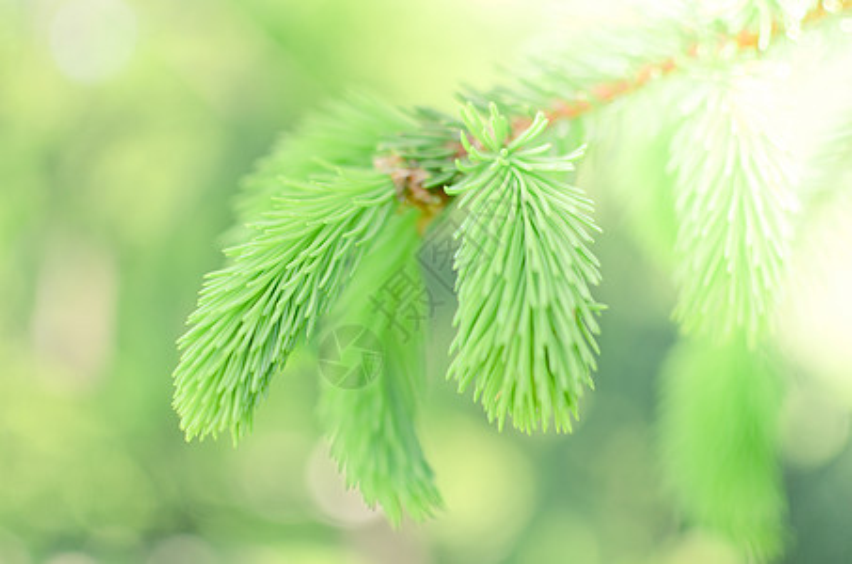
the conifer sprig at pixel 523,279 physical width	0.9 inches
